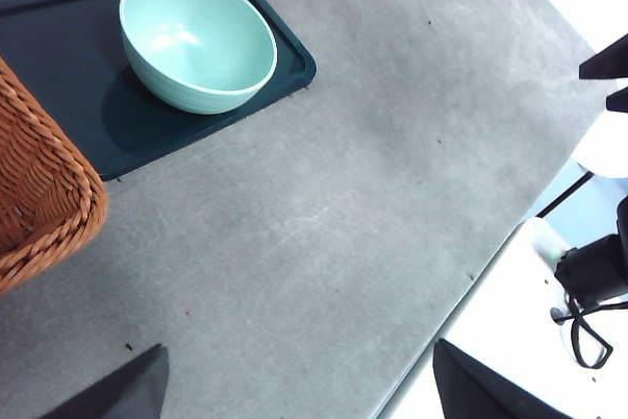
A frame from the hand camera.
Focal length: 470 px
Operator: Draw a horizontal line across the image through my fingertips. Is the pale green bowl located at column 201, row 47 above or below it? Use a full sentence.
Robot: The pale green bowl located at column 201, row 47 appears above the fingertips in the image.
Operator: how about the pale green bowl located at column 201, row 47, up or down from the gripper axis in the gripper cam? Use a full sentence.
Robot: In the gripper's camera frame, the direction toward the pale green bowl located at column 201, row 47 is up.
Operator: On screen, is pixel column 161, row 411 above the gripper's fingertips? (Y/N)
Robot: N.
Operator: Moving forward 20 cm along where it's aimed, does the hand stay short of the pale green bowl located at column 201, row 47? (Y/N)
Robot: Y.
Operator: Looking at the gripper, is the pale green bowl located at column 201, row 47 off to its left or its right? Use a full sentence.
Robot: Aligning the TCP with the pale green bowl located at column 201, row 47 requires a shift to the left.
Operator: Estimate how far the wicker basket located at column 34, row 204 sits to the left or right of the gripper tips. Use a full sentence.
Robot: I need to move sideways to line up with the wicker basket located at column 34, row 204, and the move is 16.7 cm to the left.
